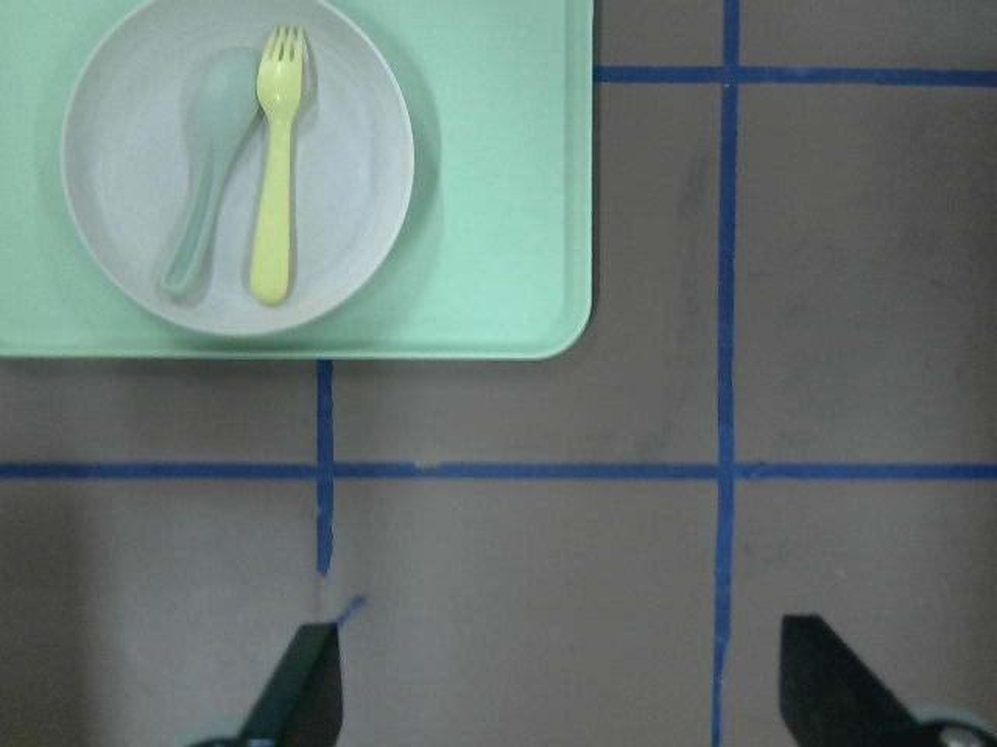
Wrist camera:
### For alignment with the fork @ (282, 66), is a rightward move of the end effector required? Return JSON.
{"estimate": false}

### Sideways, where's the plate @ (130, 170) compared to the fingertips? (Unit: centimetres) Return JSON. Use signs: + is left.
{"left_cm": 23.2}

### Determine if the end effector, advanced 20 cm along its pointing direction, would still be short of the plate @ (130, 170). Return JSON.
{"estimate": true}

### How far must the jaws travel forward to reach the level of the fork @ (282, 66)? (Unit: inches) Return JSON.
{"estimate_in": 10.7}

